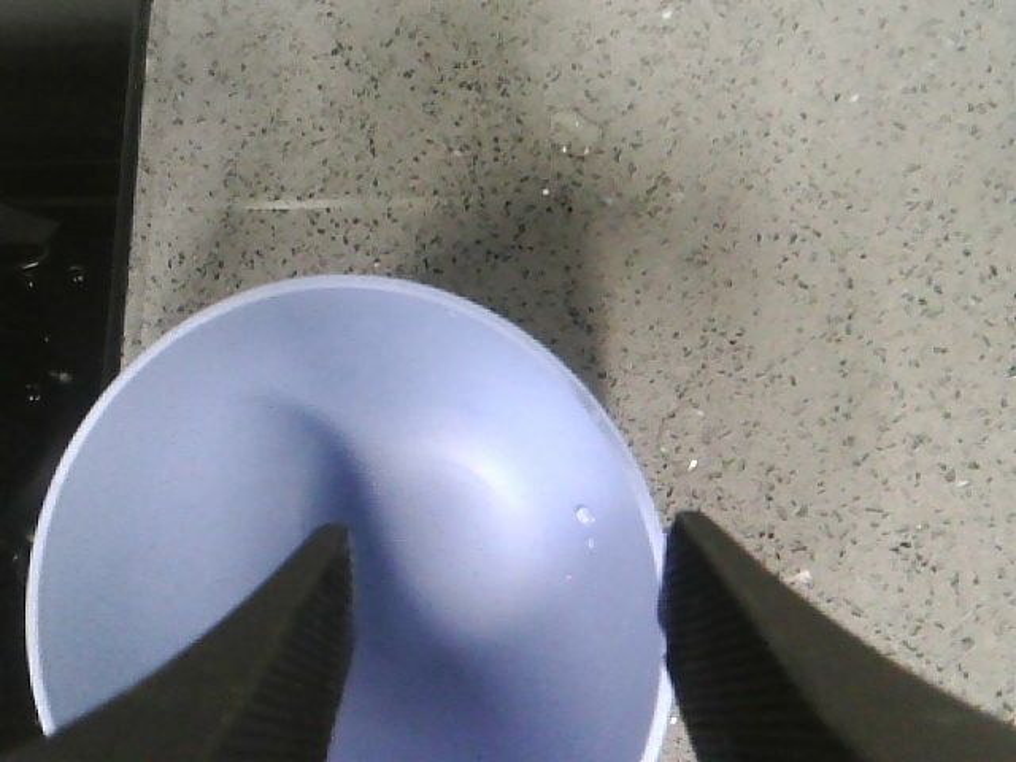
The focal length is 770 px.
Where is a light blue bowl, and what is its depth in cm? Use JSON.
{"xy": [378, 405], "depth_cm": 22.1}
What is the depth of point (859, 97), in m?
0.234
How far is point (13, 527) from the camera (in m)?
0.260
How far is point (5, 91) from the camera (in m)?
0.281
